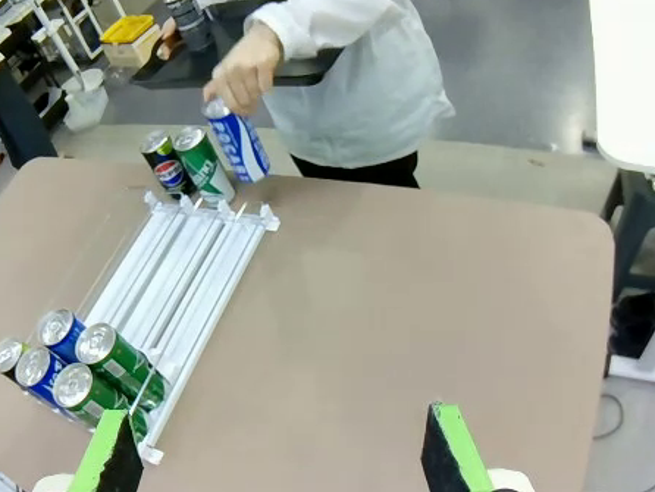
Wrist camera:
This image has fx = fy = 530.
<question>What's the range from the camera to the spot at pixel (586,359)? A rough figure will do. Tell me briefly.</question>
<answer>The spot at pixel (586,359) lies at roughly 54 centimetres from the camera.</answer>
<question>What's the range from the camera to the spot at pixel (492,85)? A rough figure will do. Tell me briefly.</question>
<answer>The spot at pixel (492,85) lies at roughly 229 centimetres from the camera.</answer>
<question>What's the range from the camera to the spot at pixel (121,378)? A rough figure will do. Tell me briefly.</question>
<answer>The spot at pixel (121,378) lies at roughly 55 centimetres from the camera.</answer>
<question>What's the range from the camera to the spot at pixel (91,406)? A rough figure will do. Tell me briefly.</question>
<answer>The spot at pixel (91,406) lies at roughly 51 centimetres from the camera.</answer>
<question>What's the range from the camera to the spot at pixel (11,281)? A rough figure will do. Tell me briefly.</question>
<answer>The spot at pixel (11,281) lies at roughly 85 centimetres from the camera.</answer>
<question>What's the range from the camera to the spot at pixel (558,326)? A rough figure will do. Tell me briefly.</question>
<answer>The spot at pixel (558,326) lies at roughly 57 centimetres from the camera.</answer>
